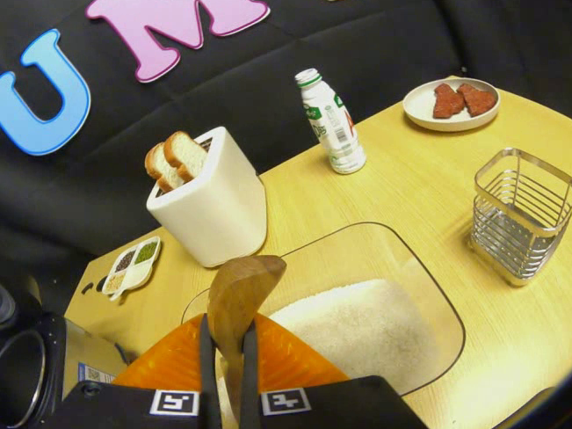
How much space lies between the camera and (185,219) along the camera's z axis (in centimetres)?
37.2

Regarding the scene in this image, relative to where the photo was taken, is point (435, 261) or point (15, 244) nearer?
point (435, 261)

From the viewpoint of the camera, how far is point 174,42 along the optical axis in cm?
48.3

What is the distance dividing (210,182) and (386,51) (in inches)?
25.39

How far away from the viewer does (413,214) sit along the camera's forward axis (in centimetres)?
35.7

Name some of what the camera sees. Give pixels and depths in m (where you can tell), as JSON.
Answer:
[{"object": "small bottle", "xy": [331, 123], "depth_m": 0.425}, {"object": "rice", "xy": [358, 333]}, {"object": "clear tub", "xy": [428, 280]}, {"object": "holder", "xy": [523, 212]}, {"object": "worktop", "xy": [436, 193], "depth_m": 0.360}, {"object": "wooden table", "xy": [541, 325]}]

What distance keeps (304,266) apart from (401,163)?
10.06 inches

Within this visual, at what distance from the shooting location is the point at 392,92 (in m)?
0.68

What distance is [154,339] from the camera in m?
0.34

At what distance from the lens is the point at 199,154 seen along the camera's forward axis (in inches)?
15.55

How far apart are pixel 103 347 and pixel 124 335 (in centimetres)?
14.3

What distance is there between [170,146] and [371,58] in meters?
0.59

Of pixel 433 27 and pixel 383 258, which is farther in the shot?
pixel 433 27

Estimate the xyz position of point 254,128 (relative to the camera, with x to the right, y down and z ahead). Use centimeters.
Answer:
(-7.1, -23.3, 64.7)

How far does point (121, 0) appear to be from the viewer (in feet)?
1.23

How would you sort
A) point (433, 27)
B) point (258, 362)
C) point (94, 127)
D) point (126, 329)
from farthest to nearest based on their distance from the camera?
point (433, 27)
point (94, 127)
point (126, 329)
point (258, 362)

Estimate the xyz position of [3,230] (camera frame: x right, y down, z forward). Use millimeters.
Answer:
(-782, 81, 491)

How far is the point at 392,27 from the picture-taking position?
57.6 cm
